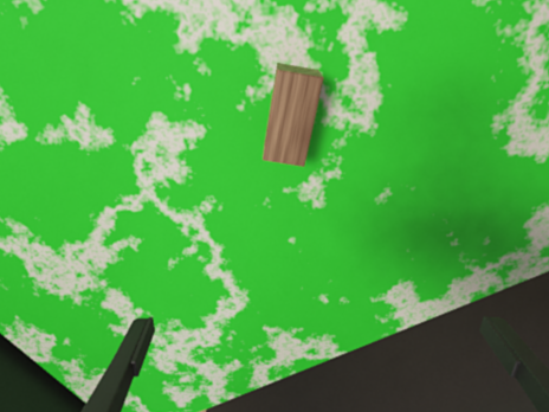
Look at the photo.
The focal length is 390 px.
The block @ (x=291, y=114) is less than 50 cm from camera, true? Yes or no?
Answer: yes
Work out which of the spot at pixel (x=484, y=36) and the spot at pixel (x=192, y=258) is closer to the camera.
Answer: The spot at pixel (x=484, y=36), by the look of it.
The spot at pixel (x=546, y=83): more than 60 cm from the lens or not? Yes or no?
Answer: no
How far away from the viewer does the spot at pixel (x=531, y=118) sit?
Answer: Its depth is about 39.2 cm.
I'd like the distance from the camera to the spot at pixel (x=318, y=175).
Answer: It's about 42.0 cm away.
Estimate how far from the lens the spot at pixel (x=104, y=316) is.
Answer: Looks like 51.2 cm.
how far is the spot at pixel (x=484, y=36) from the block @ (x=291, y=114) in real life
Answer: approx 19.1 cm
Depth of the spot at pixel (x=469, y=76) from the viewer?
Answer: The spot at pixel (x=469, y=76) sits about 37.4 cm away.
